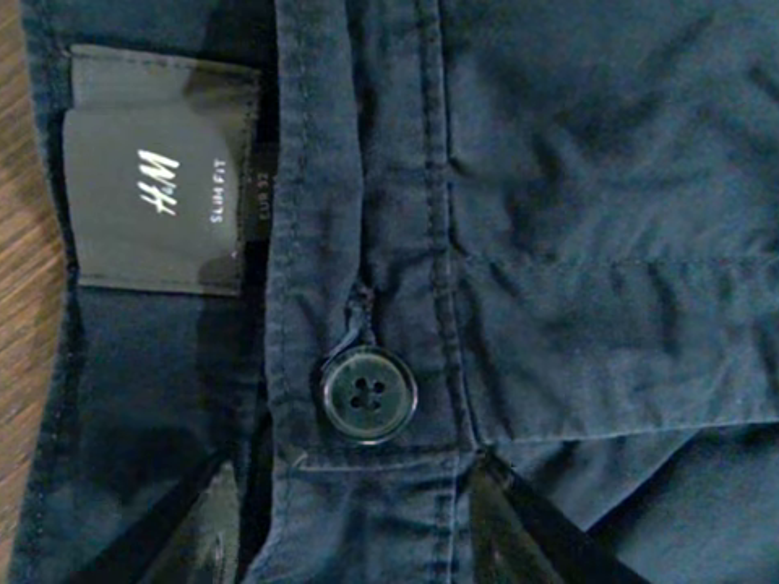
To push the black brand label at <158, 192> toward the button at <367, 396>, should I put my hand on the right or left side of the black brand label at <158, 192>, as seen from the camera? Answer in JSON. Answer: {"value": "left"}
If you packed items into a bag while scanning the picture left to right, would the button at <367, 396> go in after the black brand label at <158, 192>? Answer in JSON. Answer: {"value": "yes"}
